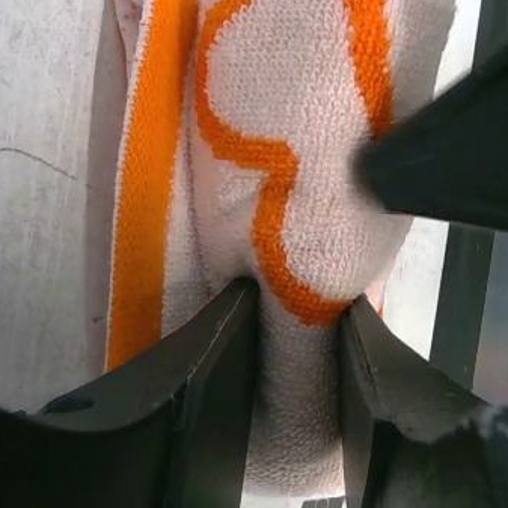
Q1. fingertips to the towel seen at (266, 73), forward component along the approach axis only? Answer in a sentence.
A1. Along where the gripper points, the separation between its tips and the towel seen at (266, 73) is 0.016 metres.

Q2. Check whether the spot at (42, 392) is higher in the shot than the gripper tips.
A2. No.

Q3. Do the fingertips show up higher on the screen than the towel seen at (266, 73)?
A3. No.

